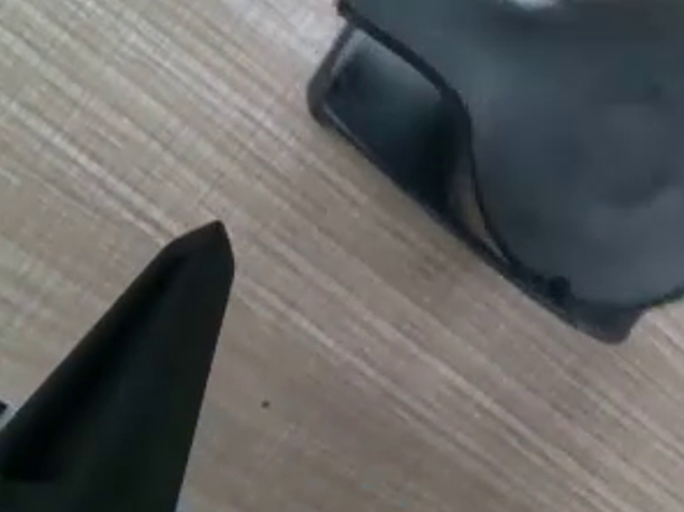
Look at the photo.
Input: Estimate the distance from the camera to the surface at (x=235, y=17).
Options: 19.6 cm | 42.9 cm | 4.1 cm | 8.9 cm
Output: 19.6 cm
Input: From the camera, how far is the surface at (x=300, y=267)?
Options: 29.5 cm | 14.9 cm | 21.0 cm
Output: 21.0 cm
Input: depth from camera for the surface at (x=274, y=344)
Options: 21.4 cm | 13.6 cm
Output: 21.4 cm
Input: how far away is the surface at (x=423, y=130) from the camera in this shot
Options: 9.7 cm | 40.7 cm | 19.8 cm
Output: 19.8 cm
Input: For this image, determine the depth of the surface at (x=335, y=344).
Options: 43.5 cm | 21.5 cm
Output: 21.5 cm
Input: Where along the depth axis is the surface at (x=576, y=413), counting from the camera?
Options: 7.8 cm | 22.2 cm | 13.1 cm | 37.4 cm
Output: 22.2 cm
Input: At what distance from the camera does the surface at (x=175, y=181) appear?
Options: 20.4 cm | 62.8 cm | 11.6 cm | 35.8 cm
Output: 20.4 cm
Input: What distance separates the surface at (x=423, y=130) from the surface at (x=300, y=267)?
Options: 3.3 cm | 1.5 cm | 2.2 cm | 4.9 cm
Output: 4.9 cm
